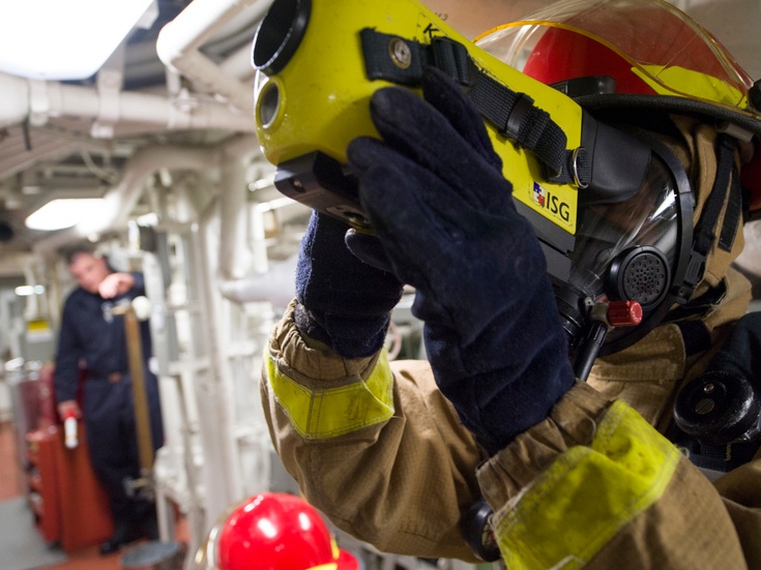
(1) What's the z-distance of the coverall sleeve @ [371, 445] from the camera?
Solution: about 0.655 meters
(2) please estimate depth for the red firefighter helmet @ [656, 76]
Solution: about 0.630 meters
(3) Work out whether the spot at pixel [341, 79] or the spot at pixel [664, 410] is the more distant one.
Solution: the spot at pixel [664, 410]
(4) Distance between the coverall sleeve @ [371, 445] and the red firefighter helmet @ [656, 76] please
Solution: about 0.408 meters
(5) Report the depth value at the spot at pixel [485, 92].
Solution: about 0.465 meters
